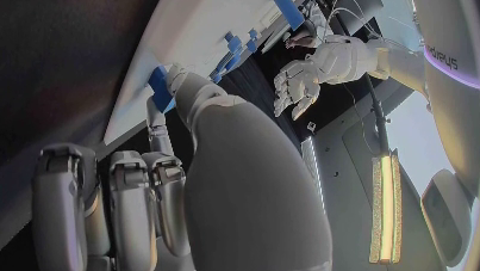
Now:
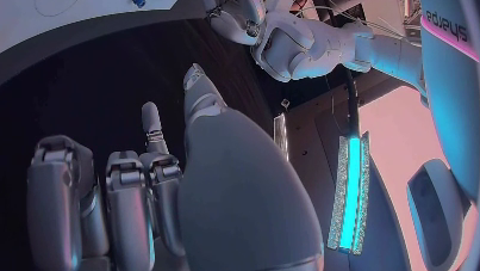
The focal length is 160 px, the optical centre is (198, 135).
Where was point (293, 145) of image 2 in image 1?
[324, 167]
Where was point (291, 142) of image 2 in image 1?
[321, 165]
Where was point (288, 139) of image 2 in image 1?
[318, 162]
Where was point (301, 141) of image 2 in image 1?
[332, 162]
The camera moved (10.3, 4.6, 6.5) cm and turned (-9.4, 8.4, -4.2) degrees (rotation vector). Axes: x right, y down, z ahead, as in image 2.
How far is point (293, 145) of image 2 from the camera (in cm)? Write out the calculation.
Match in image 1: (324, 167)
Lens distortion: too large to triangulate
Depth ~ 188.5 cm
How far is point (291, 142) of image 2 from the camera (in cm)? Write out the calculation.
Match in image 1: (321, 165)
Lens distortion: too large to triangulate
Depth ~ 193.9 cm
